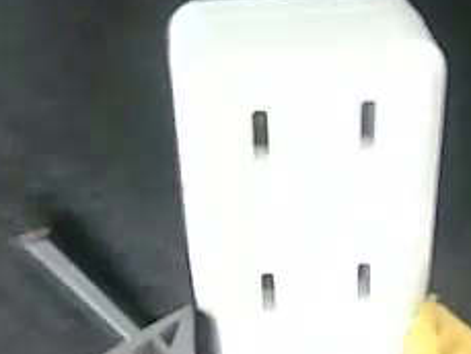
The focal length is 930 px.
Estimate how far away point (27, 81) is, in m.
0.123
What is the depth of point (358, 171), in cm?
10.0
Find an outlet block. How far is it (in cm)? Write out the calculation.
Location: (307, 165)
Edge pixels: (184, 204), (436, 183)
Size in the image = √((436 − 184)² + (204 − 183)²) = 253 px
Real size ≈ 2.8 cm
Depth = focal length × real size ÷ size in the image = 930 × 2.8 ÷ 253 = 10.3 cm
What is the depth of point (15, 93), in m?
0.124
